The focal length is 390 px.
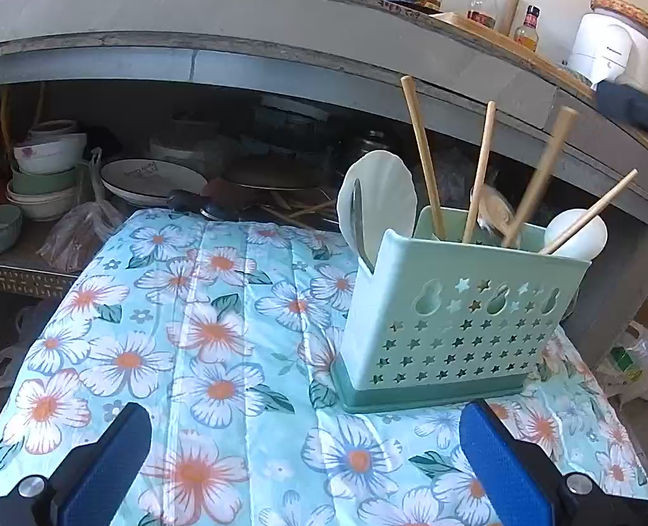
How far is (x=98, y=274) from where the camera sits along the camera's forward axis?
0.32m

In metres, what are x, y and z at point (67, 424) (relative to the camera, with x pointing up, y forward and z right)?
(-0.096, 0.183, -0.157)

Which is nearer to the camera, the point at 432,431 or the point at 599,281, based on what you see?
the point at 432,431

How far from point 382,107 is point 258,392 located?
1.029ft

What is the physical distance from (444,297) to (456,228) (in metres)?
0.08

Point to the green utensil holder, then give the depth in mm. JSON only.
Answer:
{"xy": [456, 327], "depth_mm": 257}

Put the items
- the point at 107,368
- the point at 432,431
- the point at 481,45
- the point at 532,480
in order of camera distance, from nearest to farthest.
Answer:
1. the point at 532,480
2. the point at 107,368
3. the point at 432,431
4. the point at 481,45

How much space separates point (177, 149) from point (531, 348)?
72.1 cm

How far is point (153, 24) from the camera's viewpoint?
0.916ft

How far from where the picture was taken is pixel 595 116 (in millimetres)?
360

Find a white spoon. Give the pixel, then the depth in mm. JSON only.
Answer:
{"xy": [377, 201], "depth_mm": 269}

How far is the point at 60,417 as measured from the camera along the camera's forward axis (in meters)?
0.19

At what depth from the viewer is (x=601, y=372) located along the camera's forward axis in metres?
0.78

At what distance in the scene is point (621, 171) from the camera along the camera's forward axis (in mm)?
399

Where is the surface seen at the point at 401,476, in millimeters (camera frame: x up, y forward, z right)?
(-140, 224, 53)

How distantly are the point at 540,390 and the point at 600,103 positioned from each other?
34.4 centimetres

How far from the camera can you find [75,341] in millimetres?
245

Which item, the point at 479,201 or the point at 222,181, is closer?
the point at 479,201

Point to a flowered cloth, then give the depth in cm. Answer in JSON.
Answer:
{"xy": [191, 340], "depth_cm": 28.4}

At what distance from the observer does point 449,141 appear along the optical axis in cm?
67.6
